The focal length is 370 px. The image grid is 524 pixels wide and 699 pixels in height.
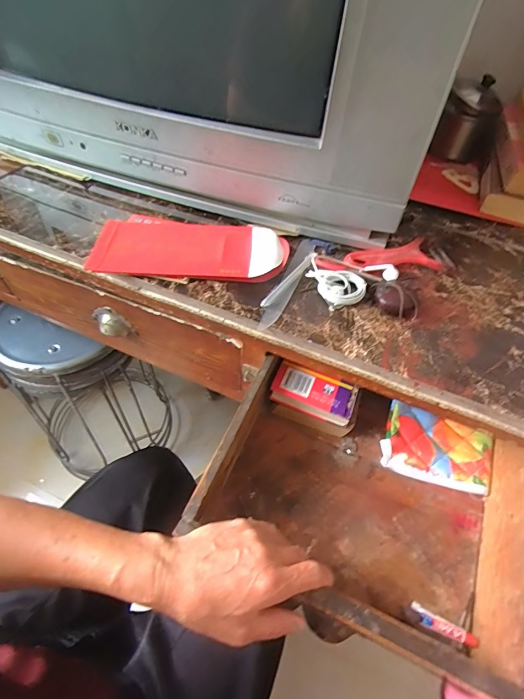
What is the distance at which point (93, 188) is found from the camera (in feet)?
1.660

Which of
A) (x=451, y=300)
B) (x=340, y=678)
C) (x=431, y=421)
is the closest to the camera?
(x=451, y=300)

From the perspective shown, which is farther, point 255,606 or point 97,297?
point 97,297

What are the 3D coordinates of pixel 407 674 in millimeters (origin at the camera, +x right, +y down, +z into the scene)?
(313, 701, 796)

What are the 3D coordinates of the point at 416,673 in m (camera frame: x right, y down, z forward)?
(0.331, 0.692, 0.789)

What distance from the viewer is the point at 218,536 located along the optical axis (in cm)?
32.0

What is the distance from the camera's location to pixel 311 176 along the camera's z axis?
39.1 cm

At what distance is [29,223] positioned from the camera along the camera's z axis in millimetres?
427

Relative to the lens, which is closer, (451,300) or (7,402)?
(451,300)

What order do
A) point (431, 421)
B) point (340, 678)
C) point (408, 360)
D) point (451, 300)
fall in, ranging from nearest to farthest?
point (408, 360) < point (451, 300) < point (431, 421) < point (340, 678)

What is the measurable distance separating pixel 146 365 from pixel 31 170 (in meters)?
0.711

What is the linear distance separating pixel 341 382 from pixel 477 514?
224 millimetres

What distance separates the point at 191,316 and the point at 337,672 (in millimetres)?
897

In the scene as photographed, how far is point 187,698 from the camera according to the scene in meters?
0.428

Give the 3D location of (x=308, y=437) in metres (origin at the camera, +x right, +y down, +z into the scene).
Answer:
(0.062, 0.117, 0.490)

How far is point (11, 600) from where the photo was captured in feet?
1.501

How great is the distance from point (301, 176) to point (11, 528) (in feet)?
1.377

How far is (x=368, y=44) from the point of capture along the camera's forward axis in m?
0.299

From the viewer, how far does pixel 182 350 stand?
1.705 feet

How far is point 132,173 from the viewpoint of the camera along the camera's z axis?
47.2 centimetres

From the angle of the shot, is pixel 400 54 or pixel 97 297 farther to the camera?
pixel 97 297

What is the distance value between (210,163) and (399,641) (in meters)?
0.494

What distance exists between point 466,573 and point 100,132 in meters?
0.663
